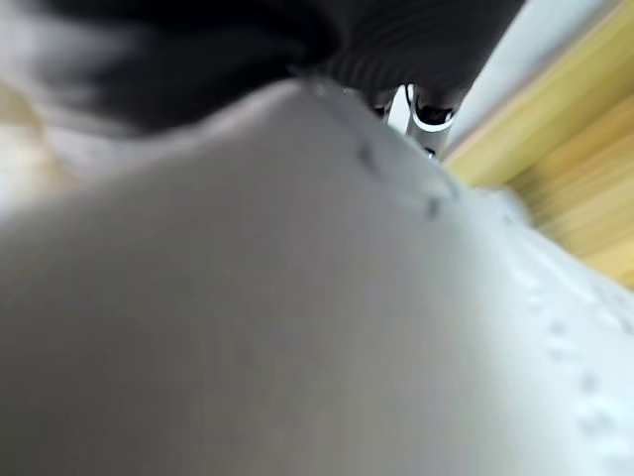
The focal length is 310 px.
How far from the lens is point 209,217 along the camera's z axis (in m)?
0.067

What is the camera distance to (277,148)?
0.240 ft

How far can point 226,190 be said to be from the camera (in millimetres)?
69

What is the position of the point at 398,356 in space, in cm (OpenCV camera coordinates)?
(1.8, 2.0, 5.9)

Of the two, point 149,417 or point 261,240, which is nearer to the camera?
point 149,417

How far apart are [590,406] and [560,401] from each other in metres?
0.015

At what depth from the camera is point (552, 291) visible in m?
0.082

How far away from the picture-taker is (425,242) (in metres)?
0.079

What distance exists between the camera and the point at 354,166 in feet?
0.248

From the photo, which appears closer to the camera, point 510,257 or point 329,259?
point 329,259

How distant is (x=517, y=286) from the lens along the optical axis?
3.26 inches

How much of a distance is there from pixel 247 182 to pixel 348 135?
0.107 ft

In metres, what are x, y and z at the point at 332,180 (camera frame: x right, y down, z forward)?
(0.007, -0.015, 0.067)

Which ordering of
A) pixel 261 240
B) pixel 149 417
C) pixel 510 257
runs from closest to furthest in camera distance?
pixel 149 417 < pixel 261 240 < pixel 510 257

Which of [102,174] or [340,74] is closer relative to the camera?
[340,74]

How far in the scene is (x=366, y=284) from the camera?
0.066 meters

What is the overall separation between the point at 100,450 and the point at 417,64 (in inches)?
3.00

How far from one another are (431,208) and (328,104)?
4.0cm

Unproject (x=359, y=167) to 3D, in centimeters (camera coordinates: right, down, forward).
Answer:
(1.4, -2.1, 7.7)

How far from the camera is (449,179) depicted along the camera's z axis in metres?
0.096

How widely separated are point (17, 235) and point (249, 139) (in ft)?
0.201

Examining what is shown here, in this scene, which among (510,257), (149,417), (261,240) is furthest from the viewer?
(510,257)

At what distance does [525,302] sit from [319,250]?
0.186 ft
